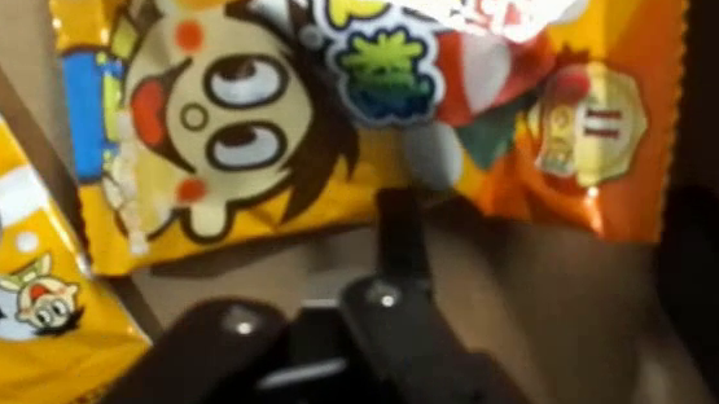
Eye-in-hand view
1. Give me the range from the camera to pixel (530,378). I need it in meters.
0.184 m
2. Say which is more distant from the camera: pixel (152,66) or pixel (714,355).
Pixel (152,66)
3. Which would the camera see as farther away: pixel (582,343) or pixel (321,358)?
Pixel (582,343)
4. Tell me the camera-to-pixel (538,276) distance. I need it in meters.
0.180 m
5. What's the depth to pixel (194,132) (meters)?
0.169 m
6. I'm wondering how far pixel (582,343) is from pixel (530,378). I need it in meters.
0.012 m
